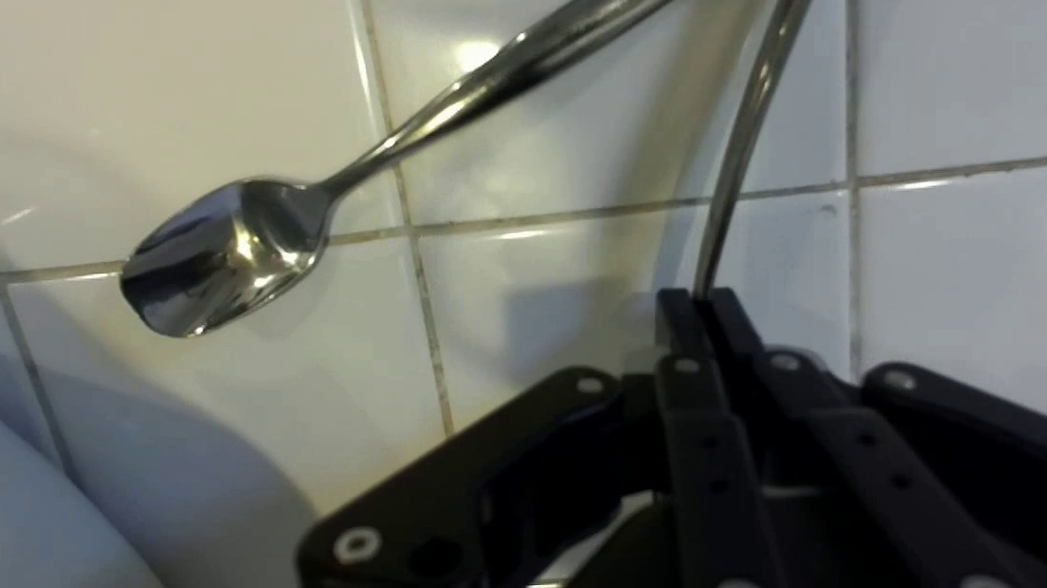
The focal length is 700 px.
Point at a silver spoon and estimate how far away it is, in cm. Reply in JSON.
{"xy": [495, 85], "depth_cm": 17.0}
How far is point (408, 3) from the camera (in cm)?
16.7
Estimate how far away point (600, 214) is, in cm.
18.2
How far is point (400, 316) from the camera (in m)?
0.191
